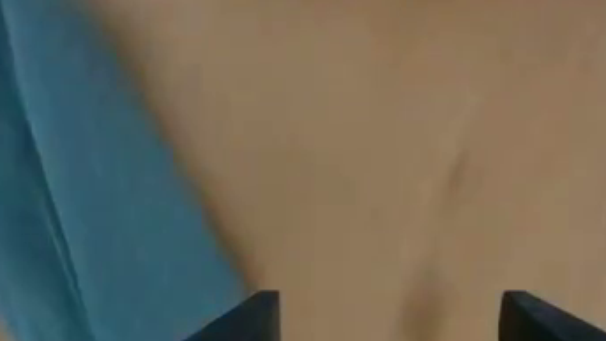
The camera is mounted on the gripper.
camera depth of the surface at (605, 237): 12.8 in.
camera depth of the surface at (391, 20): 13.4 in.
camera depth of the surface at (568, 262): 12.9 in.
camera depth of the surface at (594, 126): 12.8 in.
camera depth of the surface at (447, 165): 13.2 in.
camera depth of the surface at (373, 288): 13.5 in.
